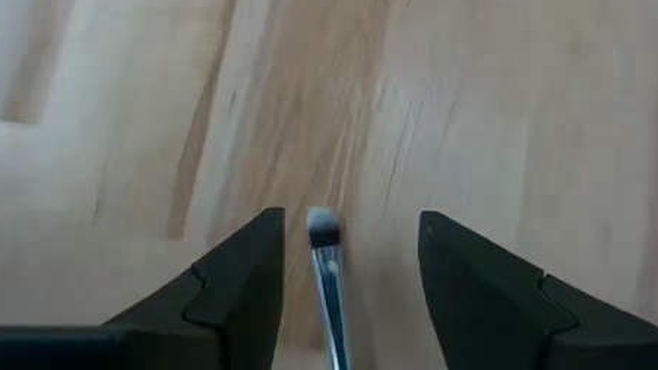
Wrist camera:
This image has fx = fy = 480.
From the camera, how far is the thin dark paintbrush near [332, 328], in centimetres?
Looks like 12.5 cm.
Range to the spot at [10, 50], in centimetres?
It's roughly 12.9 cm from the lens.
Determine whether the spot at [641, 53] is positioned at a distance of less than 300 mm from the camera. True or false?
True
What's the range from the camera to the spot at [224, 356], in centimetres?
Its depth is about 5.8 cm.
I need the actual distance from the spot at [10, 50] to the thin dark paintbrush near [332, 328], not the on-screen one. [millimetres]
Just about 119 mm.
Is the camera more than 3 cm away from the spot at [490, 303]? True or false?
True
